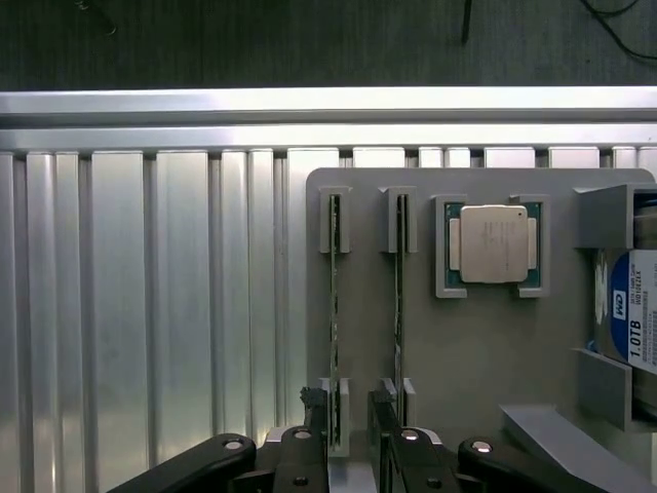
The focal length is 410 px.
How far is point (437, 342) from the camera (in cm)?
23.7
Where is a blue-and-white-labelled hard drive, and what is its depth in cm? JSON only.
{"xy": [630, 318], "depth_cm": 20.4}
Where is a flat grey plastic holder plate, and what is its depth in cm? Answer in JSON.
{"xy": [482, 361], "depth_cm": 23.8}
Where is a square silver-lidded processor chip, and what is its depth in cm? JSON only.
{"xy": [494, 243], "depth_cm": 22.3}
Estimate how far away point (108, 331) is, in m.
0.244
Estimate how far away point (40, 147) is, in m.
0.241
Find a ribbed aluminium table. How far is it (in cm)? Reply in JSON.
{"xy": [123, 308], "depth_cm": 24.4}
